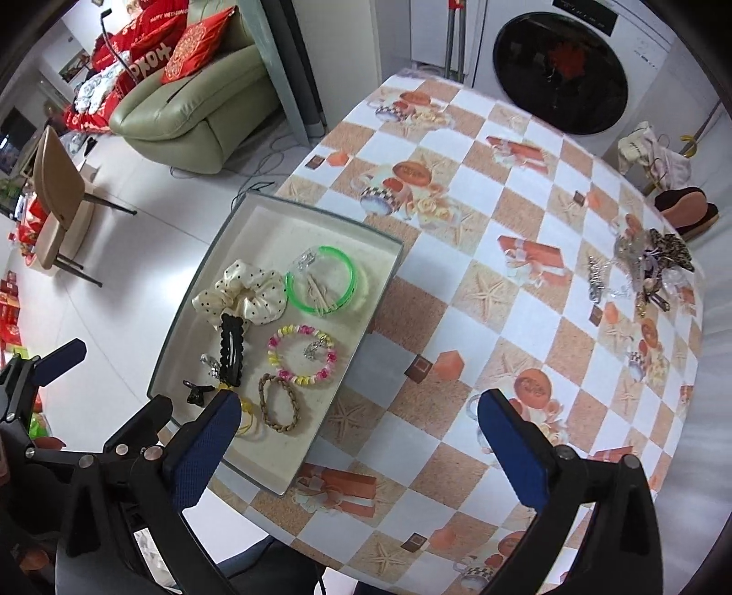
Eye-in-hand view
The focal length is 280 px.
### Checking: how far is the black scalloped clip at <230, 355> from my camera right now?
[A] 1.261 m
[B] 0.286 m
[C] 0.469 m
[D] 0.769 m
B

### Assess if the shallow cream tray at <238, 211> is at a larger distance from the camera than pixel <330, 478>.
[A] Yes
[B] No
A

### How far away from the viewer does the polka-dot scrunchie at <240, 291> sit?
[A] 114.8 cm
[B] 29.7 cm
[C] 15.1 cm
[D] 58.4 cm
B

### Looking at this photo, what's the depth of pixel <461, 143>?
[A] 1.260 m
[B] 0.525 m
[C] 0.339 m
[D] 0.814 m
C

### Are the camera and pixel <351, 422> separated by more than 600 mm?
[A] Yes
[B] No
B

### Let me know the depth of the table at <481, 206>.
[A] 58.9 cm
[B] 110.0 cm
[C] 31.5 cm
C

